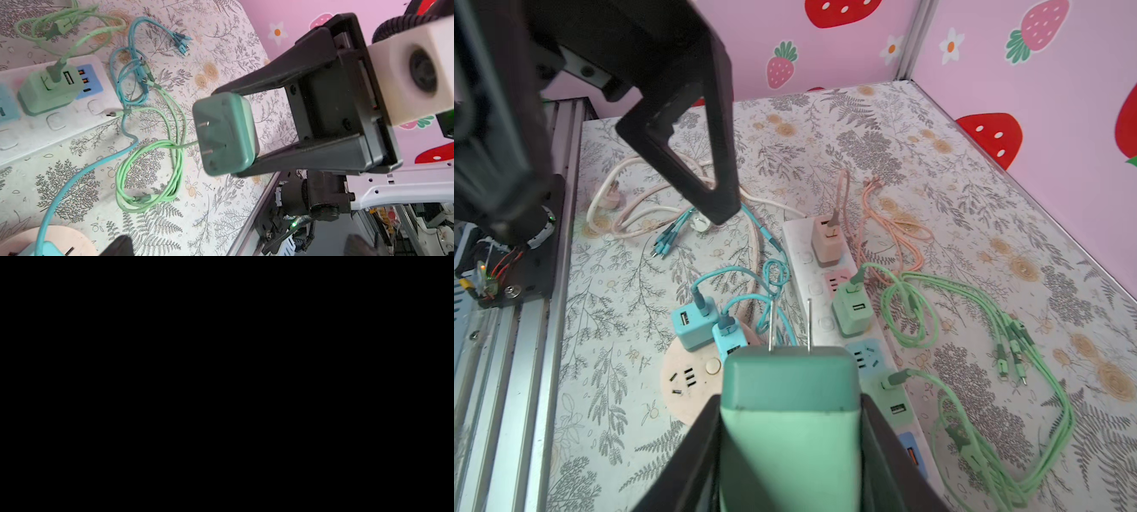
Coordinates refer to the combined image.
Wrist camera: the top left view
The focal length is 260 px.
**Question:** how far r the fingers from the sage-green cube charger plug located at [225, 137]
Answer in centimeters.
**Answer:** Approx. 5.7 cm.

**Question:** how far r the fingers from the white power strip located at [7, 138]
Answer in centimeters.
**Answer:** Approx. 25.1 cm.

